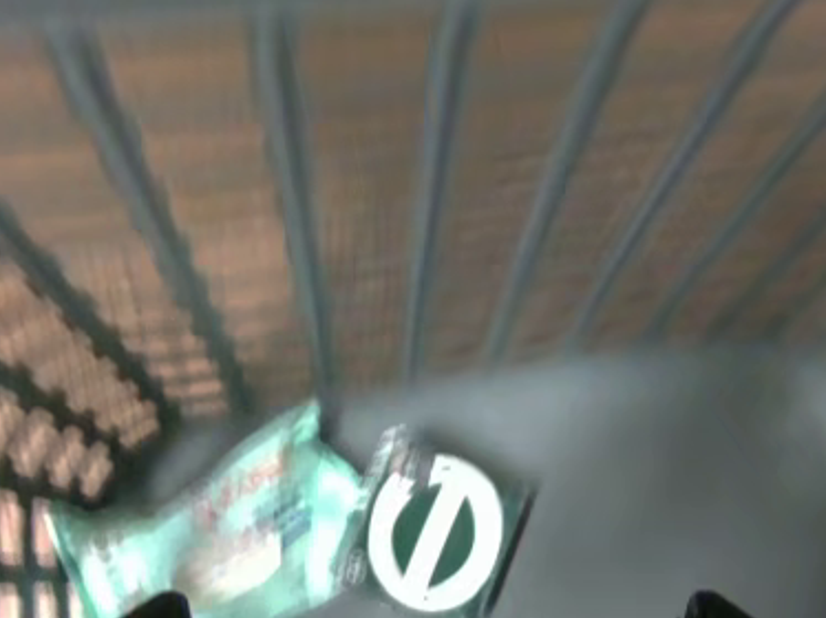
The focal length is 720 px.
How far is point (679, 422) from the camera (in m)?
0.346
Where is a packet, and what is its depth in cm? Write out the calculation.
Position in the image: (244, 544)
Edge pixels: (82, 600), (358, 488)
Size in the image = √((358 − 82)² + (600 − 488)²) = 298 px
Actual size ≈ 11.4 cm
Depth = focal length × actual size ÷ size in the image = 720 × 11.4 ÷ 298 = 27.5 cm
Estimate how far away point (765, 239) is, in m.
0.259
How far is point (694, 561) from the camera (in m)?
0.328
